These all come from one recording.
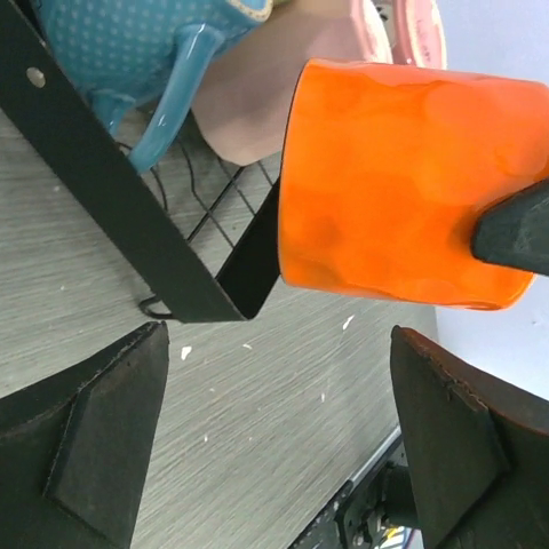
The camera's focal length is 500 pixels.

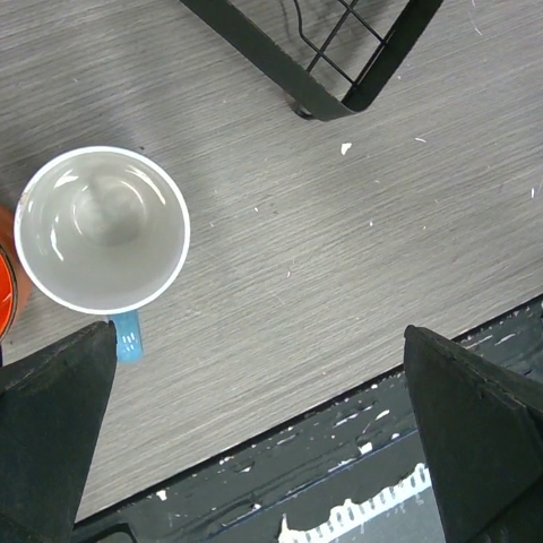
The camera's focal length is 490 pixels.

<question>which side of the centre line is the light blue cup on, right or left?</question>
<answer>Left</answer>
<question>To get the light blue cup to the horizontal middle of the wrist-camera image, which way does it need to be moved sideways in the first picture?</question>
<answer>Right</answer>
